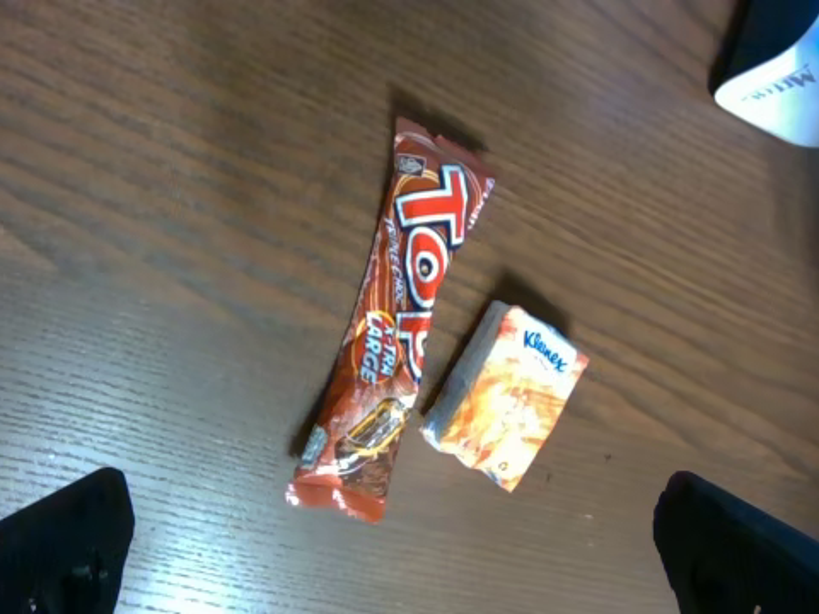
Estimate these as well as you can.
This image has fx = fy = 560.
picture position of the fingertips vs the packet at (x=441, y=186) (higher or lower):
Lower.
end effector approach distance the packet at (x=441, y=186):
152 millimeters.
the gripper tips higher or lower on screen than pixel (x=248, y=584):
Higher.
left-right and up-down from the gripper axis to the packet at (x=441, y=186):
Right 21 millimeters and up 18 millimeters.
